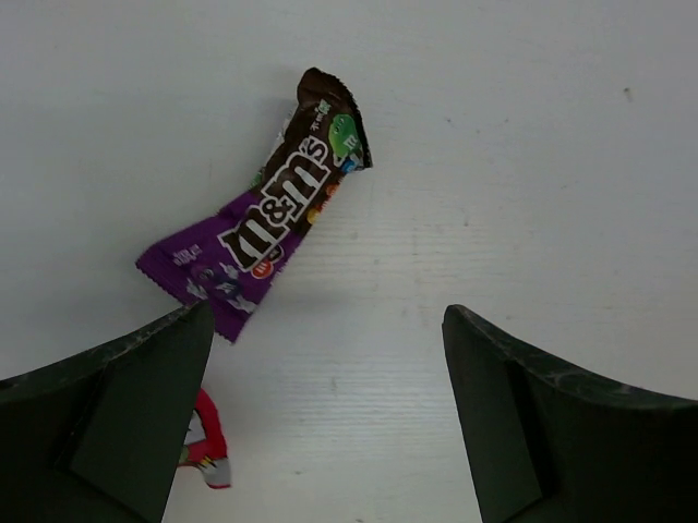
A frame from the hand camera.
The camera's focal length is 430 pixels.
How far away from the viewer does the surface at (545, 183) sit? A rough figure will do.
26 cm

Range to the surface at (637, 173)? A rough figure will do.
27 cm

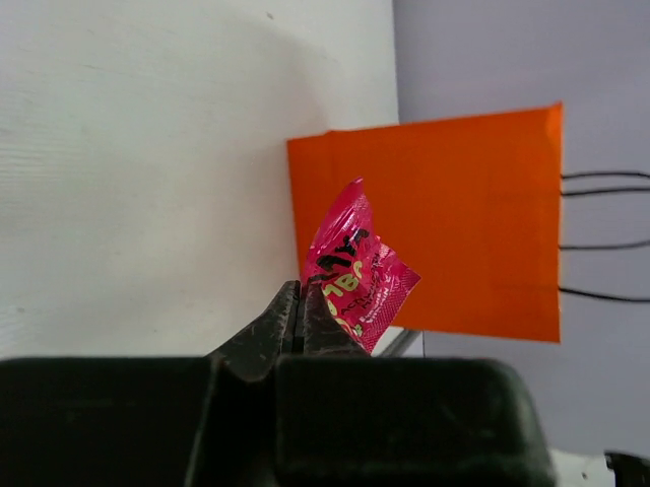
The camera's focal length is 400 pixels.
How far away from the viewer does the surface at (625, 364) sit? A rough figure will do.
69 cm

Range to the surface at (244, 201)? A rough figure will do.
39 cm

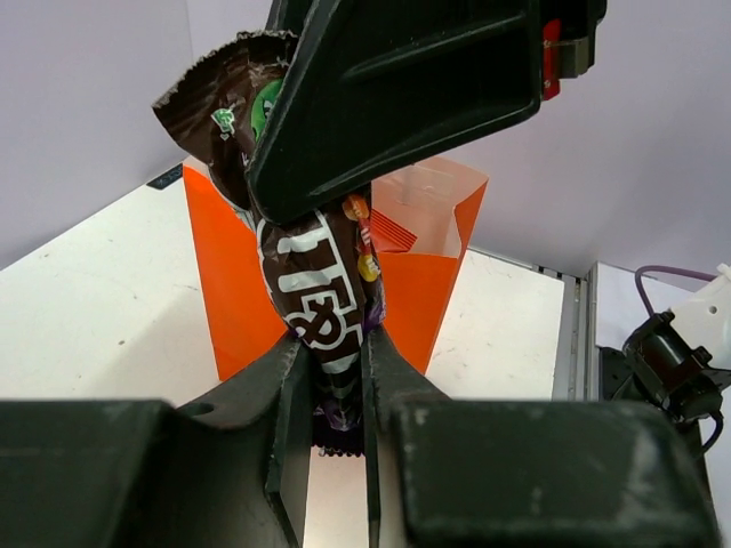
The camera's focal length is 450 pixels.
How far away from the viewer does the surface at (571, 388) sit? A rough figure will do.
54 cm

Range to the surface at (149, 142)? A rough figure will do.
75 cm

